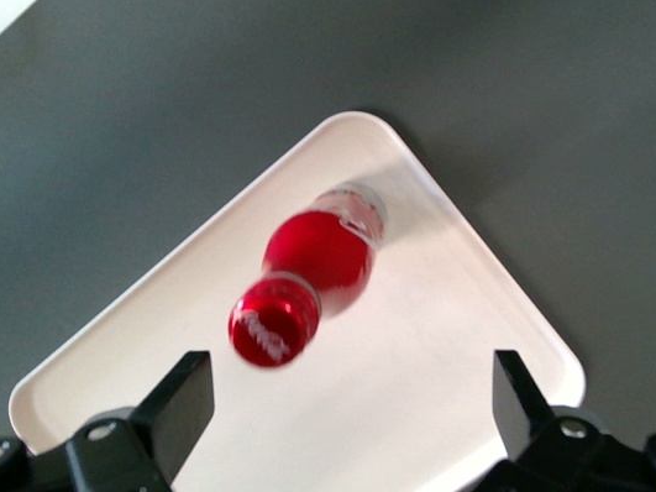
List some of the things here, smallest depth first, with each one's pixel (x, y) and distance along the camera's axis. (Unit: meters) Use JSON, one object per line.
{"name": "red plastic bottle", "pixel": [319, 261], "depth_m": 0.209}
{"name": "white plastic tray", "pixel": [392, 392], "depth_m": 0.345}

